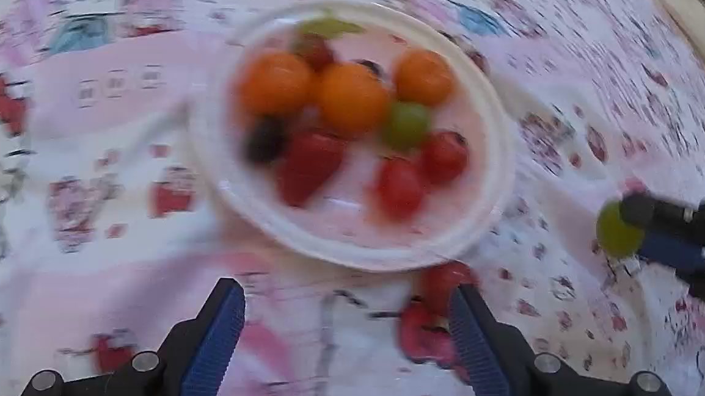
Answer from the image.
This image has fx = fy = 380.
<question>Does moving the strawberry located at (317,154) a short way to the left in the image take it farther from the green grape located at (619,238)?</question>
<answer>yes</answer>
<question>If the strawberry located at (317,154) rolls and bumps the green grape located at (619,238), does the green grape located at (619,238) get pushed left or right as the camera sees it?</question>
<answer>right</answer>
